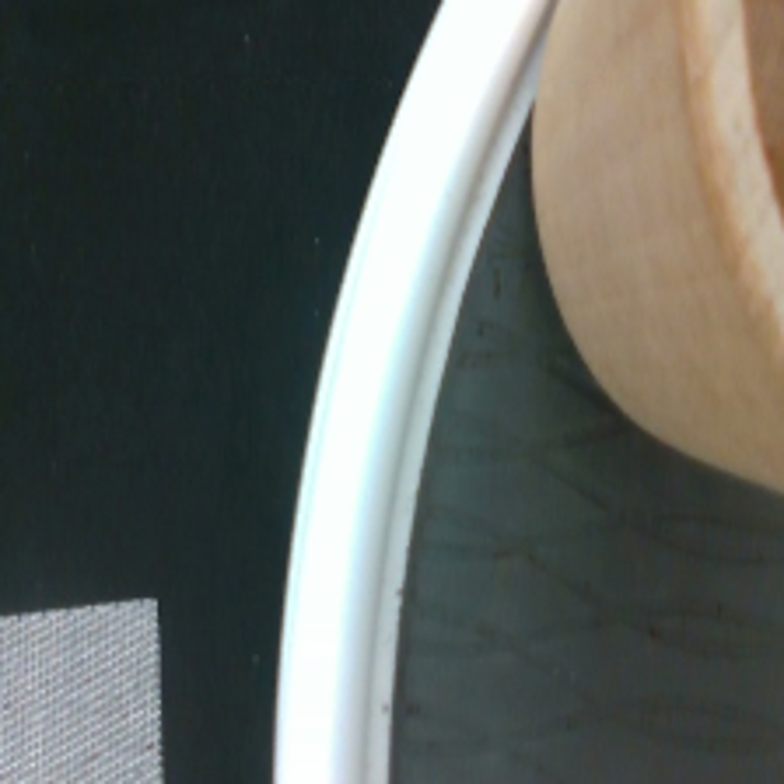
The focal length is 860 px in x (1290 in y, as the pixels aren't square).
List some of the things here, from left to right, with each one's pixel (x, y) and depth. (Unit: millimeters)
gray woven fabric: [78, 691]; 309 mm
wooden bowl: [659, 124]; 71 mm

